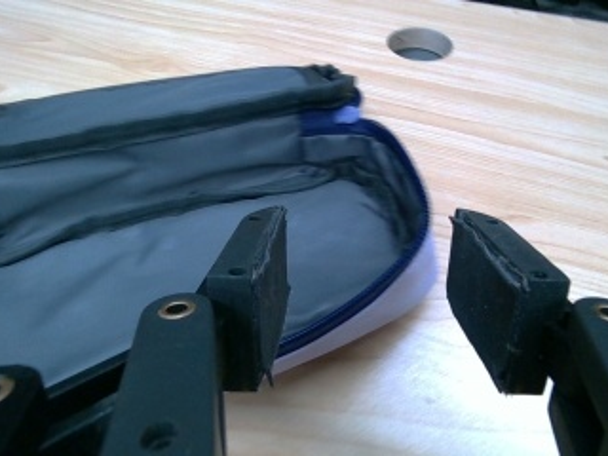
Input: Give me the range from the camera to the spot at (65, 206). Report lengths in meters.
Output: It's 0.218 m away.
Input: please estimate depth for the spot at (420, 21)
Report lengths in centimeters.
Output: Roughly 33.0 cm from the viewpoint.
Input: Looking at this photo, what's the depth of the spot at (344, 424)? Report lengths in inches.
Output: I'd estimate 6.0 in.
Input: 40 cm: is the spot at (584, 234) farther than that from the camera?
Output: Nope.
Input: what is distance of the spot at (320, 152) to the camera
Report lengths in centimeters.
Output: It's roughly 22.9 cm from the lens.
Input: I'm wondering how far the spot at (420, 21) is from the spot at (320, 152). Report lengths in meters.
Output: About 0.184 m, straight-line.
